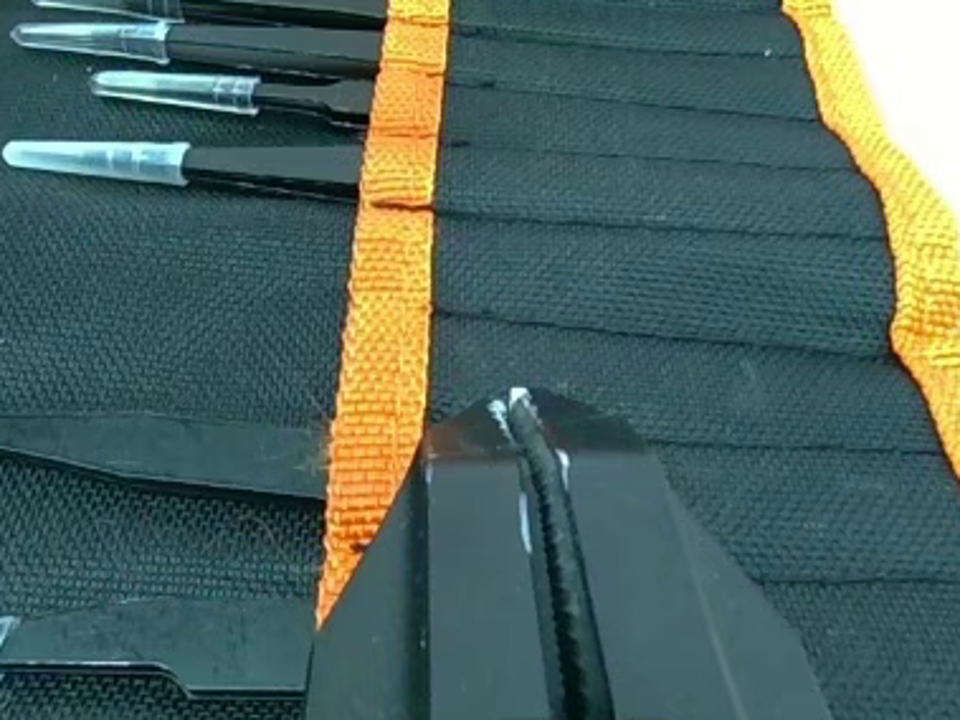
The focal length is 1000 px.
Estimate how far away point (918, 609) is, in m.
0.098
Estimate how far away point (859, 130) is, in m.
0.142
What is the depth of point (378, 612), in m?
0.067
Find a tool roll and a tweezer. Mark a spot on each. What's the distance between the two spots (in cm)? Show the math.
Tool roll: at (614, 209), depth ~ 13.2 cm
Tweezer: at (254, 49), depth ~ 15.6 cm
Offset across the image ~ 5.9 cm
Depth offset = 15.6 - 13.2 = 2.4 cm
Straight-line distance = sqrt(offset across the image**2 + depth offset**2) = sqrt(5.9**2 + 2.4**2) = 6.4 cm
